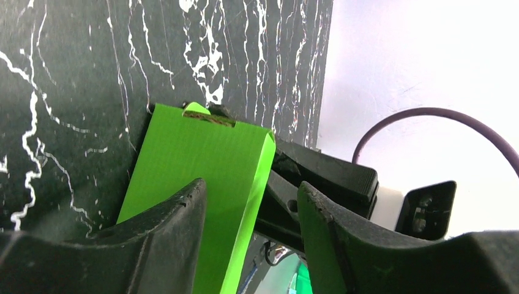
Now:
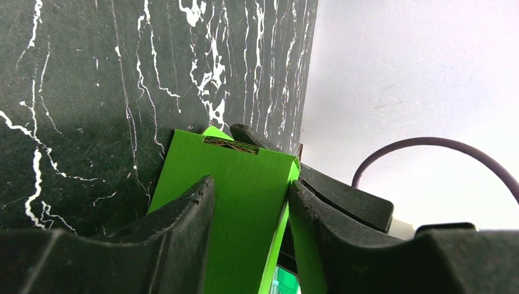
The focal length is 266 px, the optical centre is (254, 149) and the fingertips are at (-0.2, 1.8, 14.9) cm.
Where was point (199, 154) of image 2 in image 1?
[178, 127]
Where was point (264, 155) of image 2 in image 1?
[240, 128]
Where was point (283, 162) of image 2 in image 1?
[258, 134]
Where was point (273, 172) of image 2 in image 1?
[248, 144]
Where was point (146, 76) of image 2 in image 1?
[138, 49]
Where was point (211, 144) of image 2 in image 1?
[190, 118]
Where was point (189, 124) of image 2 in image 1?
[183, 101]
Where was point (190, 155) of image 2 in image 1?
[169, 128]
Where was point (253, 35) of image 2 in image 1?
[253, 29]
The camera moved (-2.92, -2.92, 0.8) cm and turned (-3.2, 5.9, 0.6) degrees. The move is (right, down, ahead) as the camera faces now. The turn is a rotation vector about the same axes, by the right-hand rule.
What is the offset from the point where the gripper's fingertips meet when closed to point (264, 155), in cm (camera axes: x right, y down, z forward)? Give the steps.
Match in image 1: (240, 128)
Lens distortion: small
Without the rotation = (240, 128) rotated by (3.2, -5.9, -0.6) degrees = (212, 113)
Parallax in x = 212 - 264 = -52 px
Pixels from centre = 212 - 254 = -42 px
Depth = (focal length * move right - pixels from centre * move ahead) / parallax = (266 * (-2.92) - (-42) * 0.8) / (-52) = (-776.72 - (-33.6)) / (-52) = -743.12 / (-52) = 14.3 cm
Right of the camera = (x - centre x) * depth / focal length = (264 - 254) * 14.3 / 266 = 0.5 cm
Down from the camera = (y - centre y) * depth / focal length = (155 - 149) * 14.3 / 266 = 0.3 cm
From the fingertips = (right, down, depth) - fingertips = (0.5, 0.3, 14.3) - (-0.2, 1.8, 14.9) = (0.7, -1.5, -0.6) cm
Would the fingertips close on that exact spot? maybe
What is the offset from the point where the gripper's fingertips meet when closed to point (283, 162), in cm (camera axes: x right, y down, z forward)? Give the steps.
Match in image 1: (258, 134)
Lens distortion: small
Without the rotation = (258, 134) rotated by (3.2, -5.9, -0.6) degrees = (230, 119)
Parallax in x = 230 - 283 = -53 px
Pixels from centre = 230 - 254 = -24 px
Depth = (focal length * move right - pixels from centre * move ahead) / parallax = (266 * (-2.92) - (-24) * 0.8) / (-53) = (-776.72 - (-19.2)) / (-53) = -757.52 / (-53) = 14.3 cm
Right of the camera = (x - centre x) * depth / focal length = (283 - 254) * 14.3 / 266 = 1.6 cm
Down from the camera = (y - centre y) * depth / focal length = (162 - 149) * 14.3 / 266 = 0.7 cm
From the fingertips = (right, down, depth) - fingertips = (1.6, 0.7, 14.3) - (-0.2, 1.8, 14.9) = (1.8, -1.1, -0.6) cm
Would the fingertips close on that exact spot? maybe
